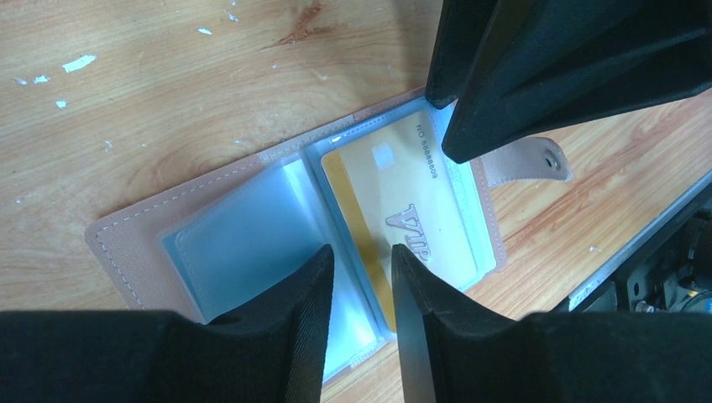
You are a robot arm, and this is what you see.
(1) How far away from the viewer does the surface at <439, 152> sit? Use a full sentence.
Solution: In camera coordinates, the surface at <439, 152> has a depth of 16.3 centimetres.
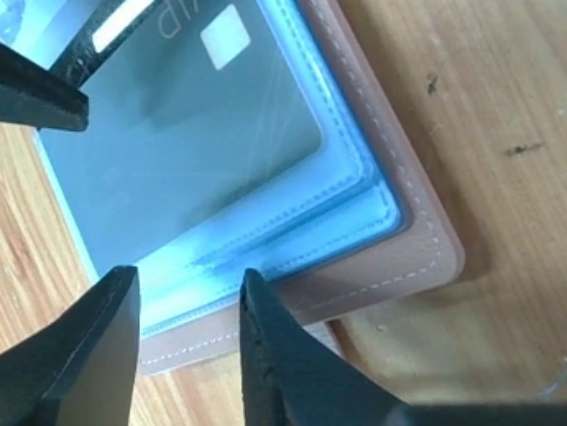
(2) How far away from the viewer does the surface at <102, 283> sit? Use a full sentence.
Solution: In camera coordinates, the surface at <102, 283> has a depth of 13.2 centimetres.
